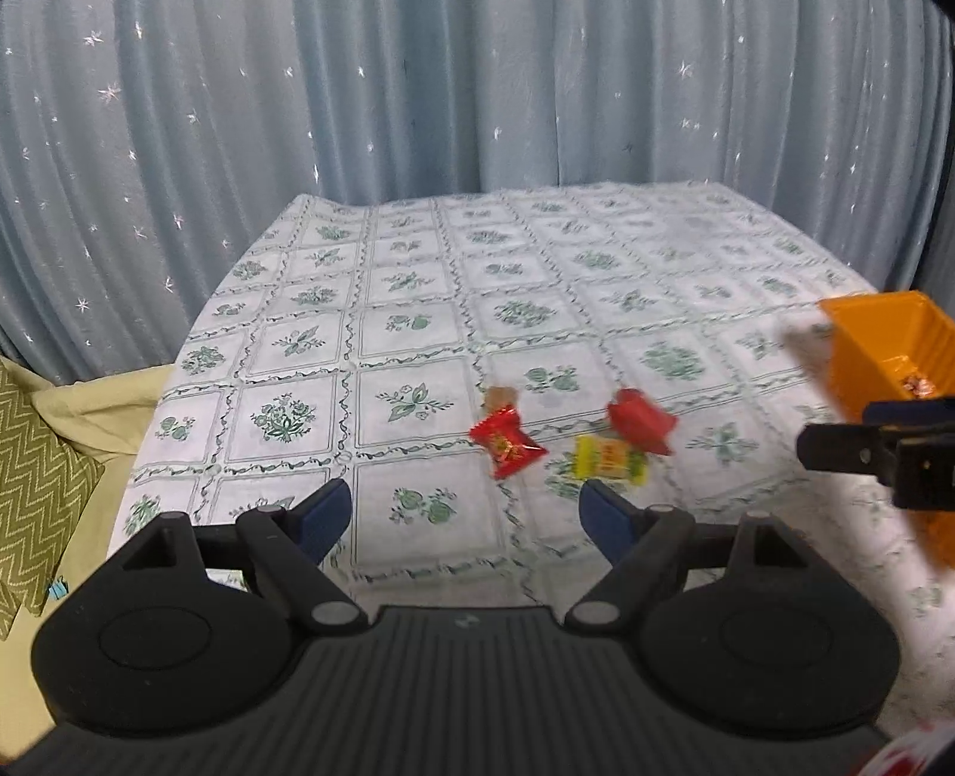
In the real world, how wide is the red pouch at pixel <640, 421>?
Roughly 31 mm.

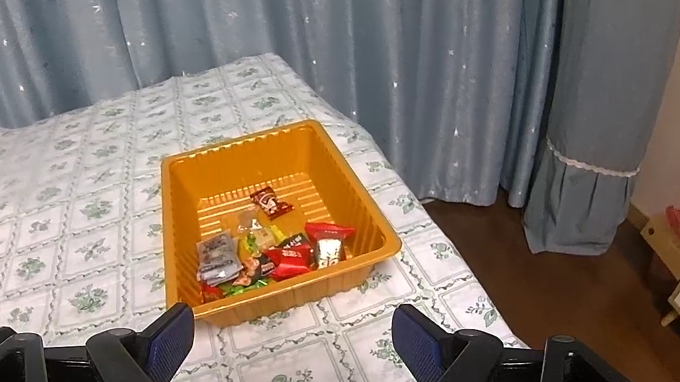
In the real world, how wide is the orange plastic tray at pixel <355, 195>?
Roughly 219 mm.

